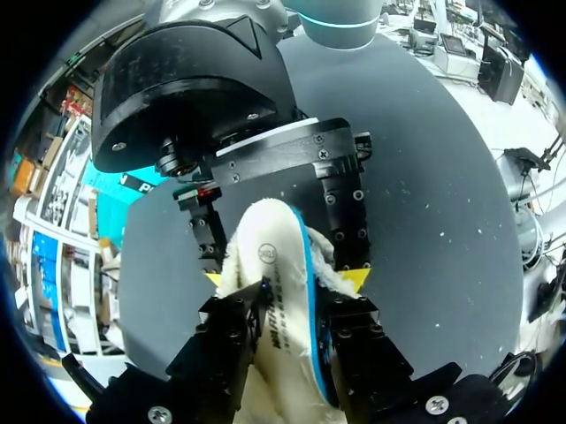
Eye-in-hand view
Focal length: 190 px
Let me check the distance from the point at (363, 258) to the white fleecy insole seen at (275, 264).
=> Approx. 5.0 cm
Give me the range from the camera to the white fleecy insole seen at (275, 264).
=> Approx. 10.6 cm
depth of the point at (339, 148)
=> Approx. 7.6 cm
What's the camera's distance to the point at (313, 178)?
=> Approx. 16.6 cm
